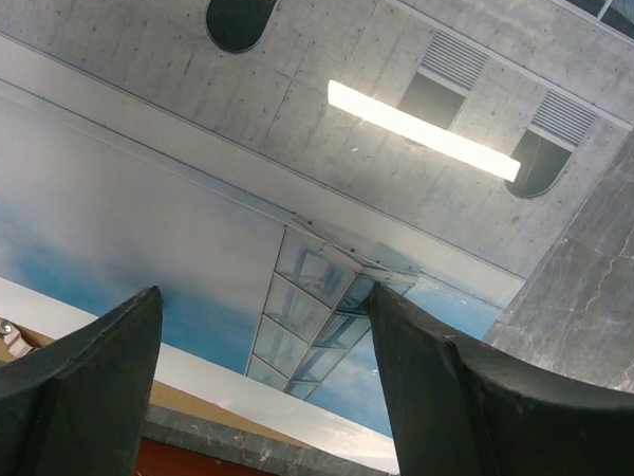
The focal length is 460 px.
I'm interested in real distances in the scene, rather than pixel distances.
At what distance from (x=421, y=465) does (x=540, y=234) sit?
0.276 ft

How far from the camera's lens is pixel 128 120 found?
0.427 ft

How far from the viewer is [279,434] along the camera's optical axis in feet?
0.55

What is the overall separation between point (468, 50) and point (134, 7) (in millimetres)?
94

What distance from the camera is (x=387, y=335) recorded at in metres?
0.13

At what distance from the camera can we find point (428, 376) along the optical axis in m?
0.10

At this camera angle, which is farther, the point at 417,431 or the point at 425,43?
the point at 425,43

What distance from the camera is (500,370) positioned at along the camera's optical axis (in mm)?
86

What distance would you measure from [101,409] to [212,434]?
8.7 cm

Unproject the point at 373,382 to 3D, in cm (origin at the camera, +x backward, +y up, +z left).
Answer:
(-16.4, -5.1, -1.9)

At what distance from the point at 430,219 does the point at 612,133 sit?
0.06 m

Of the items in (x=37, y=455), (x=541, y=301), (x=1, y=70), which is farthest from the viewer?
(x=541, y=301)

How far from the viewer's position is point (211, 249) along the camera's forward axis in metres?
0.14

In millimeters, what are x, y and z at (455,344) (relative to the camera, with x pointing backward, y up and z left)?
(-100, -23, -29)

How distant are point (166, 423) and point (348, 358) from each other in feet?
0.24

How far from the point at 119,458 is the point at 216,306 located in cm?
5.7

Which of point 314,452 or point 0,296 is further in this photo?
point 314,452

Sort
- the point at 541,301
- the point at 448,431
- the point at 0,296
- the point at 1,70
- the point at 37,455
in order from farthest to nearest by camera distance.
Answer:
the point at 541,301 → the point at 0,296 → the point at 1,70 → the point at 448,431 → the point at 37,455

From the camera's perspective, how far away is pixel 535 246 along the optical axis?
6.04 inches

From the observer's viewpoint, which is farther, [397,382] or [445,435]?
[397,382]

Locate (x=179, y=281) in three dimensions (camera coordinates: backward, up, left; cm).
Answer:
(-14.7, -1.4, 4.5)

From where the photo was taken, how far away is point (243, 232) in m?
0.14

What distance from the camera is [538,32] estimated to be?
0.13m
